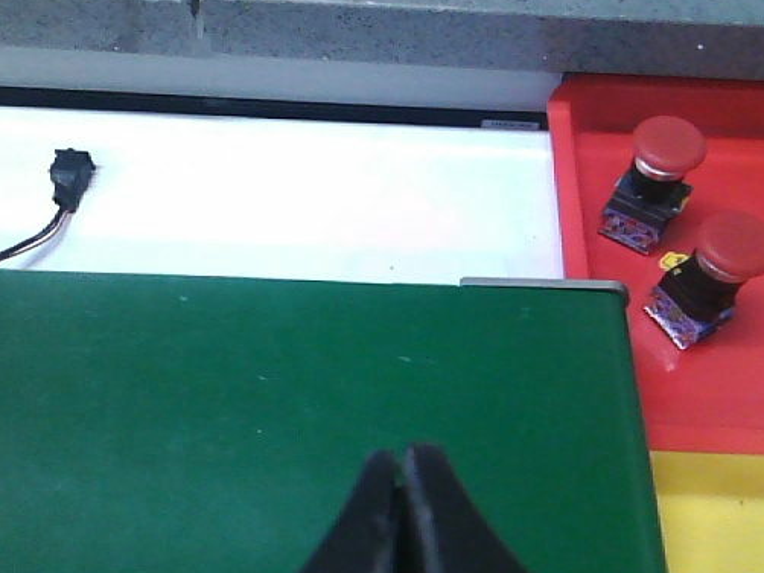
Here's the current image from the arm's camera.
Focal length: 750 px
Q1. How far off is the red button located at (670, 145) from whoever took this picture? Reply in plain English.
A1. 39.1 centimeters from the camera.

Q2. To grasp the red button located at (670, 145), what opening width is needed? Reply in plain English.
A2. Something like 3.5 centimeters.

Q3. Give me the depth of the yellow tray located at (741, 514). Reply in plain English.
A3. 36.4 centimeters or so.

